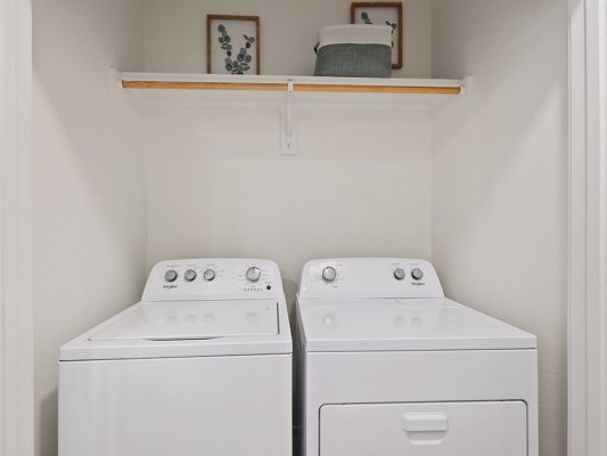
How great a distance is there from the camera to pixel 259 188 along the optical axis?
1761 millimetres

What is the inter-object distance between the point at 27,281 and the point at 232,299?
0.79 meters

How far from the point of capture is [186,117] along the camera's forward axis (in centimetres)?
172

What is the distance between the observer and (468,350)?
1.00 m

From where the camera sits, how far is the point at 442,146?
172 centimetres

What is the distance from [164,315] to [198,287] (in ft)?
0.82

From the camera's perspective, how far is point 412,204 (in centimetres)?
183

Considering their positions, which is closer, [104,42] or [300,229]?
[104,42]

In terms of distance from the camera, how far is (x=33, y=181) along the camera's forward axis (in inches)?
36.4

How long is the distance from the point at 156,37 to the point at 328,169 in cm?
107

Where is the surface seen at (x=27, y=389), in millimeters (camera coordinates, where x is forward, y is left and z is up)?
(791, 623, -364)

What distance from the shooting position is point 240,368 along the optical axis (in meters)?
0.94

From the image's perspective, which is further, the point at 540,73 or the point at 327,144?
the point at 327,144

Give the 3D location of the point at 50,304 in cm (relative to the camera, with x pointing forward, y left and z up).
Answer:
(100, 72, -22)

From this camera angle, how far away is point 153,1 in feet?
5.68

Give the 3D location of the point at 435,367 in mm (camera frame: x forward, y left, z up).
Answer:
(988, -365, -386)

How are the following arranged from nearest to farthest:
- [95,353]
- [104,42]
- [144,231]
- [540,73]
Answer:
[95,353], [540,73], [104,42], [144,231]

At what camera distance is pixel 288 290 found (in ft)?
5.90

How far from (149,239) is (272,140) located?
78 cm

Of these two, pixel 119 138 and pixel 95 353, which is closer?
pixel 95 353

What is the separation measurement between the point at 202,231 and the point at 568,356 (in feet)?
4.86

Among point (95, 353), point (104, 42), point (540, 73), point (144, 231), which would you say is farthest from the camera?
point (144, 231)

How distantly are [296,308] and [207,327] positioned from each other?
492 mm
